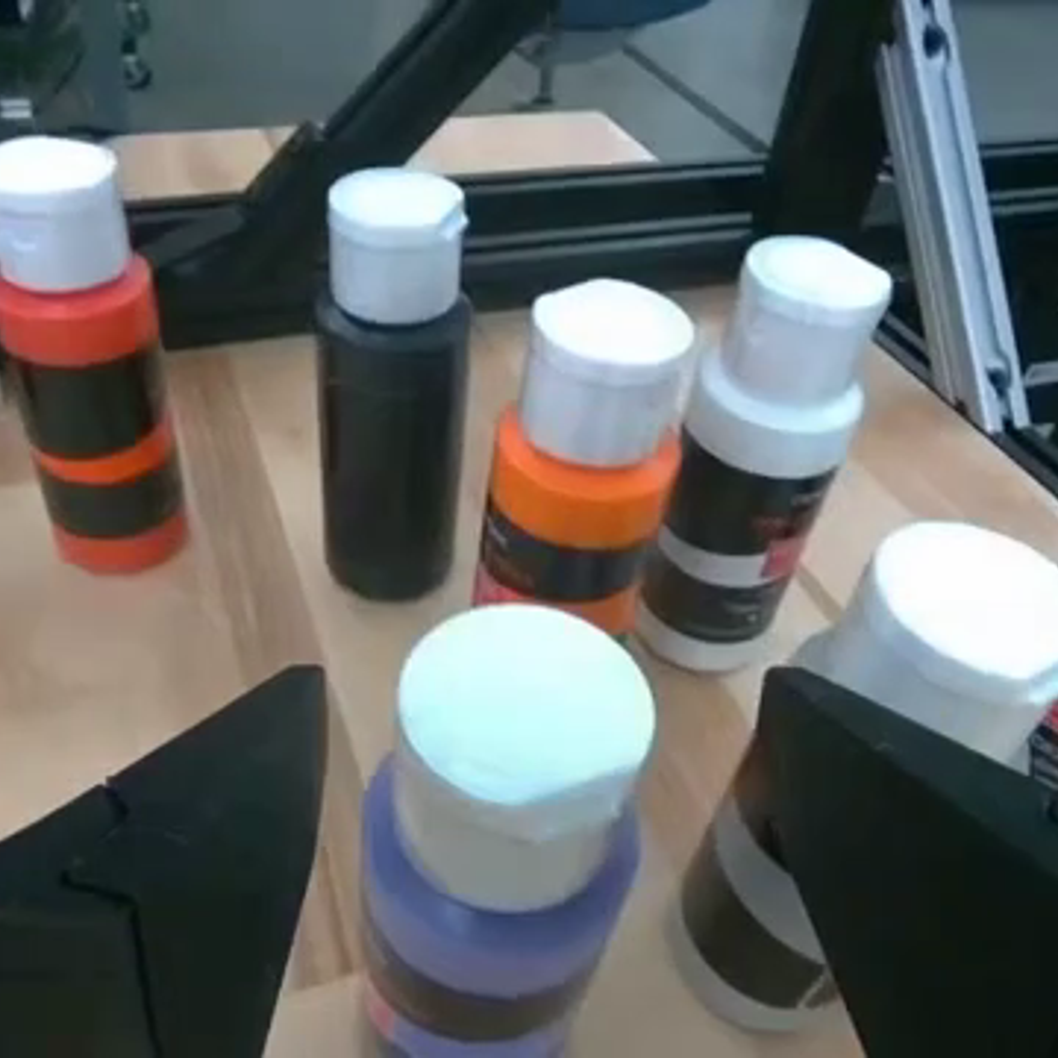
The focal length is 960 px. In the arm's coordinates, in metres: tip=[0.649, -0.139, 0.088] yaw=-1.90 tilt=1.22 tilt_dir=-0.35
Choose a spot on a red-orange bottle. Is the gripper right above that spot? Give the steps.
Red-orange bottle: at (80, 351)
Going straight down, the gripper lands at: (564, 704)
Error right in the image ≈ -0.092 m
Error up in the image ≈ 0.105 m
Image right, in the arm's axes = (cos(yaw), sin(yaw)) = (cos(-1.90), sin(-1.90)) = (-0.323, -0.946)
Image up, in the arm's axes = (-sin(yaw), cos(yaw)) = (0.946, -0.323)
Move = error right × image right + error up × image up = -0.092 × (-0.323, -0.946) + 0.105 × (0.946, -0.323) = (0.129, 0.053) m
Goal = tip + move = (0.649, -0.139) + (0.129, 0.053) = (0.778, -0.086) m
Distance to move = √(0.129² + 0.053²) = 0.139 m
Lined up (within 0.02 m)? 0.139 ≥ 0.02, so no
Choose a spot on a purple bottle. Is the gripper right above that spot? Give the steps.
Purple bottle: at (506, 771)
Going straight down, the gripper lands at: (564, 704)
Error right in the image ≈ -0.007 m
Error up in the image ≈ -0.015 m
Image right, in the arm's axes = (cos(yaw), sin(yaw)) = (cos(-1.90), sin(-1.90)) = (-0.323, -0.946)
Image up, in the arm's axes = (-sin(yaw), cos(yaw)) = (0.946, -0.323)
Move = error right × image right + error up × image up = -0.007 × (-0.323, -0.946) + (-0.015) × (0.946, -0.323) = (-0.012, 0.011) m
Goal = tip + move = (0.649, -0.139) + (-0.012, 0.011) = (0.637, -0.128) m
Distance to move = √((-0.012)² + 0.011²) = 0.016 m
Lined up (within 0.02 m)? 0.016 < 0.02, so yes
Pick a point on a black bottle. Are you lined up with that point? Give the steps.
Black bottle: at (398, 383)
Going straight down, the gripper lands at: (564, 704)
Error right in the image ≈ -0.026 m
Error up in the image ≈ 0.100 m
Image right, in the arm's axes = (cos(yaw), sin(yaw)) = (cos(-1.90), sin(-1.90)) = (-0.323, -0.946)
Image up, in the arm's axes = (-sin(yaw), cos(yaw)) = (0.946, -0.323)
Move = error right × image right + error up × image up = -0.026 × (-0.323, -0.946) + 0.100 × (0.946, -0.323) = (0.103, -0.008) m
Goal = tip + move = (0.649, -0.139) + (0.103, -0.008) = (0.752, -0.147) m
Distance to move = √(0.103² + (-0.008)²) = 0.103 m
Lined up (within 0.02 m)? 0.103 ≥ 0.02, so no
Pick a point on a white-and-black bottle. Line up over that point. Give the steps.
White-and-black bottle: at (759, 456)
Going straight down, the gripper lands at: (564, 704)
Error right in the image ≈ 0.047 m
Error up in the image ≈ 0.083 m
Image right, in the arm's axes = (cos(yaw), sin(yaw)) = (cos(-1.90), sin(-1.90)) = (-0.323, -0.946)
Image up, in the arm's axes = (-sin(yaw), cos(yaw)) = (0.946, -0.323)
Move = error right × image right + error up × image up = 0.047 × (-0.323, -0.946) + 0.083 × (0.946, -0.323) = (0.063, -0.071) m
Goal = tip + move = (0.649, -0.139) + (0.063, -0.071) = (0.712, -0.210) m
Distance to move = √(0.063² + (-0.071)²) = 0.095 m
Lined up before moving (within 0.02 m)? 0.095 ≥ 0.02, so no
